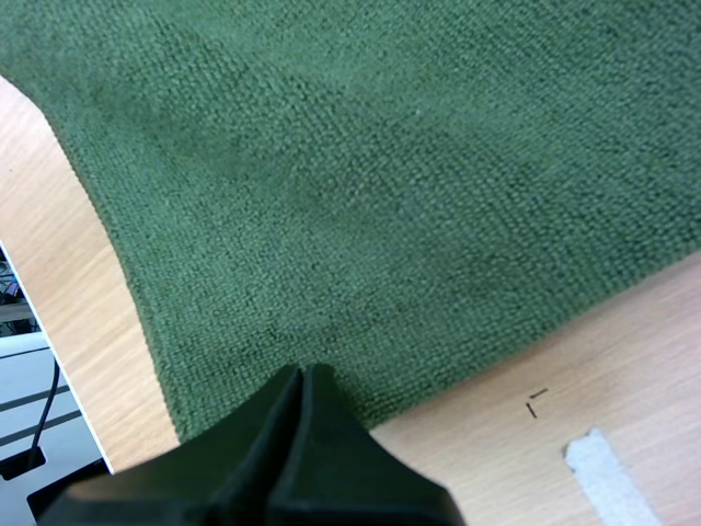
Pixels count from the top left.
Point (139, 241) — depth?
~5.3 inches
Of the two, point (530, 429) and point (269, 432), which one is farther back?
point (530, 429)
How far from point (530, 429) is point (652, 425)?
~1.1 inches
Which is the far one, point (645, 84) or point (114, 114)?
point (114, 114)
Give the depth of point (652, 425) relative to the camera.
~4.1 inches
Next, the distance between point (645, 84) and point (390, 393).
~3.7 inches
